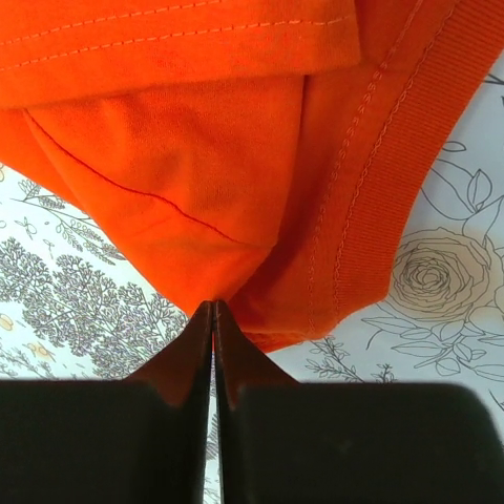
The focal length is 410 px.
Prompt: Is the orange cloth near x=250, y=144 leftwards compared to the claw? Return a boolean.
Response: false

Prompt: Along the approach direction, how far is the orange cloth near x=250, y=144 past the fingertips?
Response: The orange cloth near x=250, y=144: 2.1 centimeters.

